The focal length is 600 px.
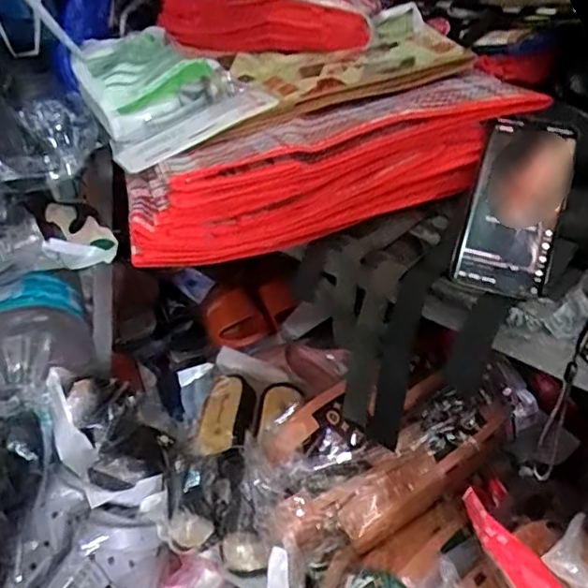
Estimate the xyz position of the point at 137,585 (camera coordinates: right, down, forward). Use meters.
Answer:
(-0.174, 0.324, 0.665)

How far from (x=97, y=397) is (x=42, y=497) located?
137mm

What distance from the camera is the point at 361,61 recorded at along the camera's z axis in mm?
631

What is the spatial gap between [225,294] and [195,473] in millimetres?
523

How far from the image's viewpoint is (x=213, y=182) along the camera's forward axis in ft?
1.54

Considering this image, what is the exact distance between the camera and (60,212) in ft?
2.58

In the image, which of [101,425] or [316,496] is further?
[101,425]

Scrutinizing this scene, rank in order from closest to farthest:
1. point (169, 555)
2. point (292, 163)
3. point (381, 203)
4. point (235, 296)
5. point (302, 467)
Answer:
1. point (292, 163)
2. point (381, 203)
3. point (302, 467)
4. point (169, 555)
5. point (235, 296)

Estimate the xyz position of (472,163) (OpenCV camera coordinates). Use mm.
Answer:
(161, -118, 542)

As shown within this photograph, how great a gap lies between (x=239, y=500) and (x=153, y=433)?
186mm

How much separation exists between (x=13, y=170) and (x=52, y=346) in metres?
0.30

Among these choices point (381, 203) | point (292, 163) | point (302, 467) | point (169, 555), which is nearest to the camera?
point (292, 163)

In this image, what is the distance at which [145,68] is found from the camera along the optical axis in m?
0.67

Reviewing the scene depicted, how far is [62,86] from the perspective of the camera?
0.65 m

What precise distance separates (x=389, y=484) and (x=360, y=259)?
0.25 meters

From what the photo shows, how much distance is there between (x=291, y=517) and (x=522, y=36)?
1.801 feet

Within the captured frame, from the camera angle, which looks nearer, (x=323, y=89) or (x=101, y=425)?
(x=323, y=89)

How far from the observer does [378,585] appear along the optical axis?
0.56 metres

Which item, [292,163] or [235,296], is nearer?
[292,163]

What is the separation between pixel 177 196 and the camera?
0.47 m

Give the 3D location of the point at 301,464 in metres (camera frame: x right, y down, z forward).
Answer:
(0.007, 0.172, 0.604)

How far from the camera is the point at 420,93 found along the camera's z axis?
54.6 centimetres

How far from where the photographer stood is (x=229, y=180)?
47.1 centimetres
